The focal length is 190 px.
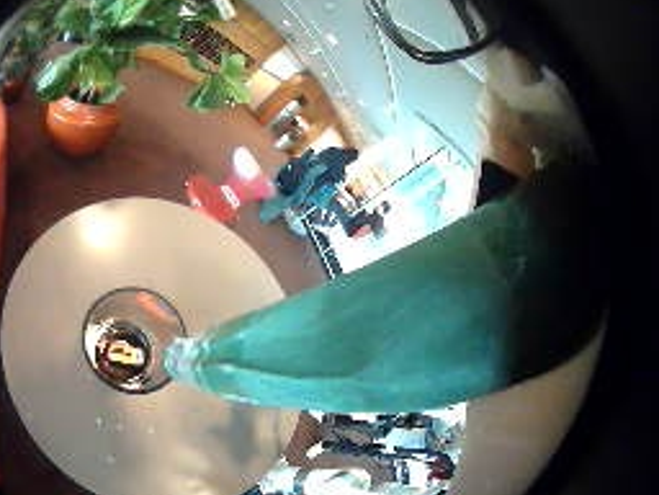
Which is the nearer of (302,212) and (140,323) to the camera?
(140,323)

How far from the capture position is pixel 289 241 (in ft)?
9.79

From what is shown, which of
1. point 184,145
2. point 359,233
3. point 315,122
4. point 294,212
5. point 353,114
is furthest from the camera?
point 315,122

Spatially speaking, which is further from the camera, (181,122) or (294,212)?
(294,212)

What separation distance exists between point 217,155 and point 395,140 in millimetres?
4207

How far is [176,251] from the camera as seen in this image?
434mm

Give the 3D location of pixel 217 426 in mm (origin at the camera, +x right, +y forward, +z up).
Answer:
(-222, 280, -422)

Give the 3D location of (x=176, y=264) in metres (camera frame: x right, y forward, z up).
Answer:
(-0.415, 0.416, -0.043)

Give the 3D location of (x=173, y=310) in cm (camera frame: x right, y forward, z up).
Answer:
(-17.6, 16.6, -7.4)

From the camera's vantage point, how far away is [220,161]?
95.24 inches

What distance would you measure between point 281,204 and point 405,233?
3.02 m

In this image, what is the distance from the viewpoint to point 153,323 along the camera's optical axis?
17.6cm

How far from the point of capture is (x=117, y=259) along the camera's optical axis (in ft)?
0.87

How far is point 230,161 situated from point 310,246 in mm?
2054

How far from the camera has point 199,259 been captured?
1.632 ft

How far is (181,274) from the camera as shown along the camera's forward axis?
41.5 centimetres

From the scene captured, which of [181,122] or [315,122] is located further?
[315,122]

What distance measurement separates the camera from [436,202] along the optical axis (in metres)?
4.55

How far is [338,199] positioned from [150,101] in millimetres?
3522

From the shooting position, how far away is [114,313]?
0.14 meters

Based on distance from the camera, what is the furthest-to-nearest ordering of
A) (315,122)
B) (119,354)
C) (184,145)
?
(315,122), (184,145), (119,354)

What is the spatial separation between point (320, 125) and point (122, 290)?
7.21 metres

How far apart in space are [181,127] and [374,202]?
413.9cm
